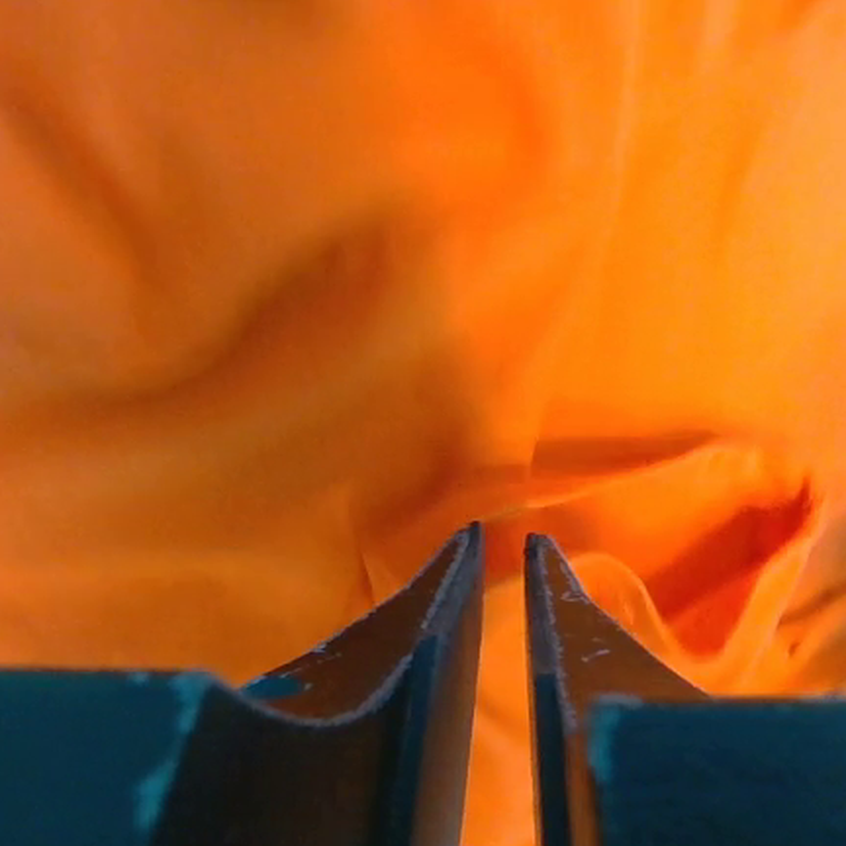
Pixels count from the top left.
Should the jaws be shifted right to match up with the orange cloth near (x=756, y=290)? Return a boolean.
true
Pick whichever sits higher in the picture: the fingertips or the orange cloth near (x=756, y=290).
the orange cloth near (x=756, y=290)
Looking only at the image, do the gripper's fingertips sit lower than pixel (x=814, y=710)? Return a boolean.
false
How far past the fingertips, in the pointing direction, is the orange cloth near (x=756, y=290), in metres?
0.085 metres
